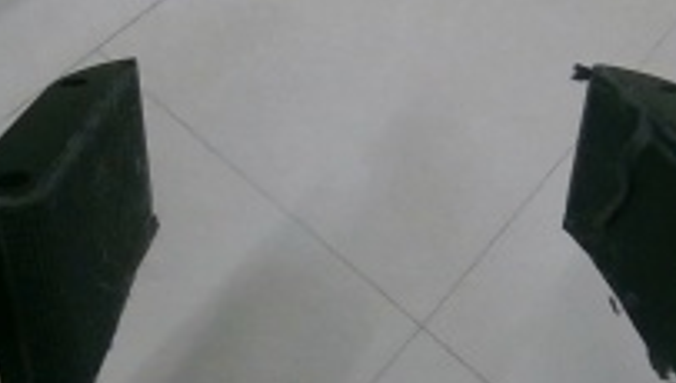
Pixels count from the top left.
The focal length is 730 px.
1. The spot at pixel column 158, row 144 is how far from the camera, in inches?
approx. 5.9 in
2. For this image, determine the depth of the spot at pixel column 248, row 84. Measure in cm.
approx. 15.7 cm
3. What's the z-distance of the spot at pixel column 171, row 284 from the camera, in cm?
approx. 13.6 cm
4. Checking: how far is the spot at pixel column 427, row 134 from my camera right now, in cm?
approx. 15.4 cm
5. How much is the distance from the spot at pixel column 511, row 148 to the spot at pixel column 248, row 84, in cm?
approx. 5.8 cm
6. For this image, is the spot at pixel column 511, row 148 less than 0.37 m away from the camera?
yes
